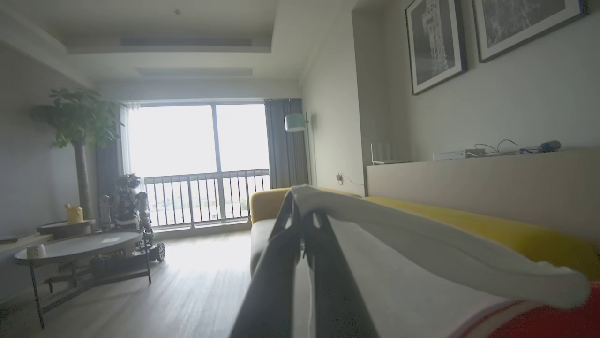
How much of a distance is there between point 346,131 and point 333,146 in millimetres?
375

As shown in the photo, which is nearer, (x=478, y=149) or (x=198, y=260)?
(x=478, y=149)

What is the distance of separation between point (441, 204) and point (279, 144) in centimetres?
290.3

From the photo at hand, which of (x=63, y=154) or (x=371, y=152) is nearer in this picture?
(x=371, y=152)

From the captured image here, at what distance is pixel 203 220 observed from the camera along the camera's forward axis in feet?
12.13

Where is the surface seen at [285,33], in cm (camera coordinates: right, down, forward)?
(-16.6, -158.9, 246.5)

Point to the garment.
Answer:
(422, 263)

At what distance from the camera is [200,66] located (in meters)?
3.05

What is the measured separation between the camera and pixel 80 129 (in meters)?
2.44

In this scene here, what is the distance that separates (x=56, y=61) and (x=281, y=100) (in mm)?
2848

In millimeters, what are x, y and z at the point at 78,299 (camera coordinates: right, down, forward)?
(-1784, 961, 1730)

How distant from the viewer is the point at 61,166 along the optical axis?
2.53 m

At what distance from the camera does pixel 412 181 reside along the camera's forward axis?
1.35 m

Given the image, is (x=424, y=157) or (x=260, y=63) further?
(x=260, y=63)

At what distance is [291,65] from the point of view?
3260mm

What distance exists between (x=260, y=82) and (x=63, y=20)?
2308 mm

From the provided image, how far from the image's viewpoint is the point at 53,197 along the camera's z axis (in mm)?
2382

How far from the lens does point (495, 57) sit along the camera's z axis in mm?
991
